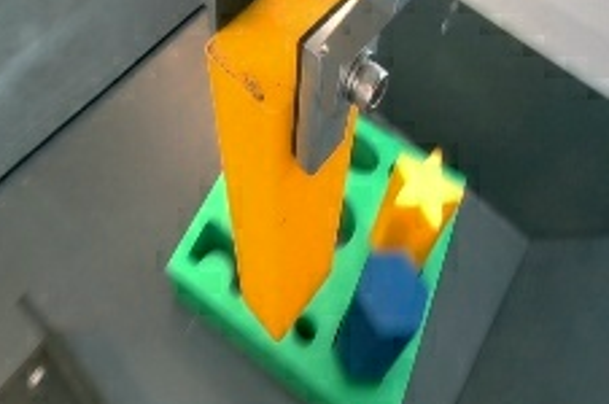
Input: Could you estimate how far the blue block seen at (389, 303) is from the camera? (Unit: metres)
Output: Roughly 0.285 metres.
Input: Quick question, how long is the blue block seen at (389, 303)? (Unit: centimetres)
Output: It's about 9.5 centimetres long.
